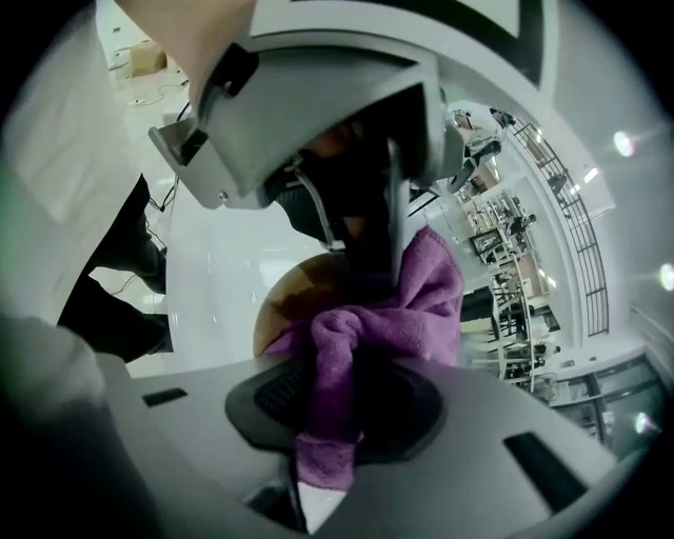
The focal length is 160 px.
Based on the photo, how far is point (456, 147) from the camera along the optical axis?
656 millimetres
